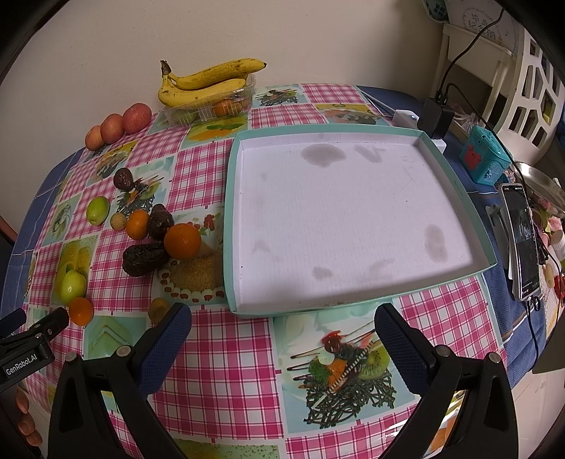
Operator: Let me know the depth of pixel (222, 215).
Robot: about 23.8 cm
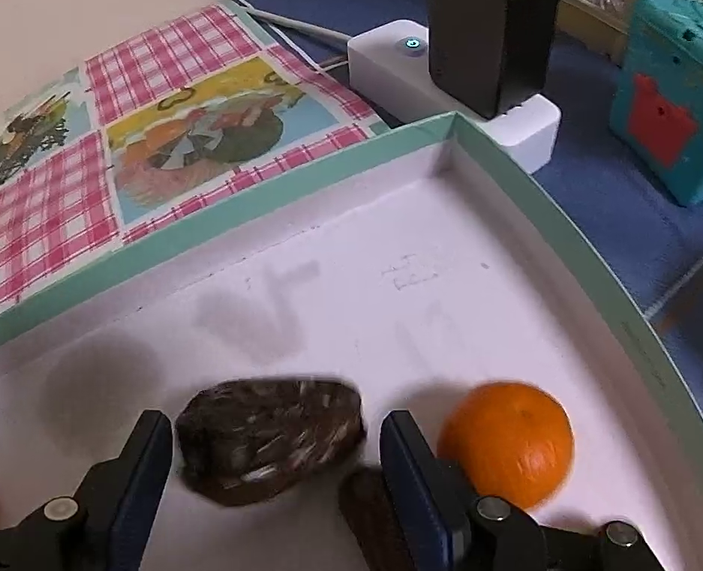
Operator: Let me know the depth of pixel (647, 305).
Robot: about 16.0 cm
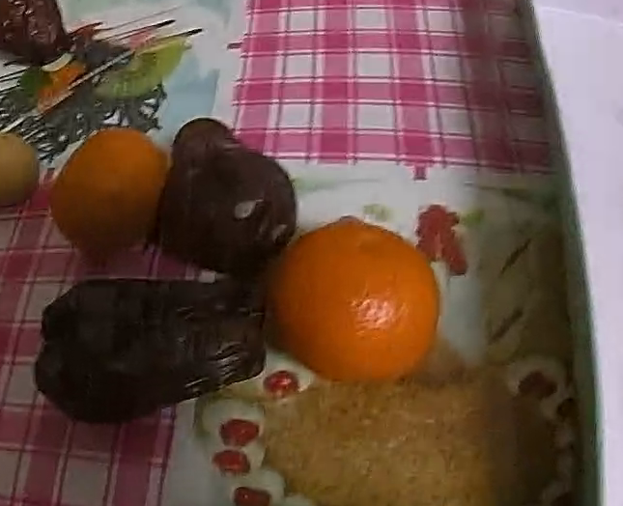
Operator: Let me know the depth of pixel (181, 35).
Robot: about 22.4 cm
